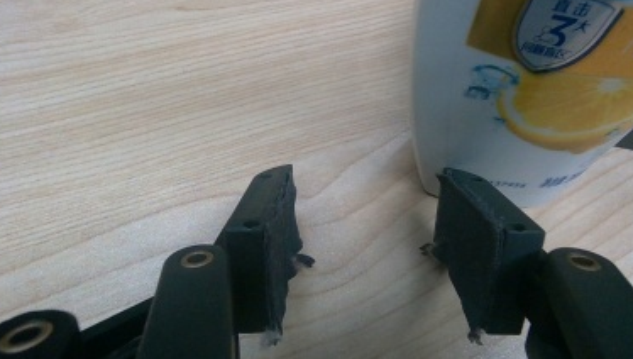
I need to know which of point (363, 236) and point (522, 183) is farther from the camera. point (363, 236)
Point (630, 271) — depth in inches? 3.9 in
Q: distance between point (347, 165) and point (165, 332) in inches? 3.2 in
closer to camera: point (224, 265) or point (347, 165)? point (224, 265)
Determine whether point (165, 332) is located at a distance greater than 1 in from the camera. yes
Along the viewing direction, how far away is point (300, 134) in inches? 5.0 in
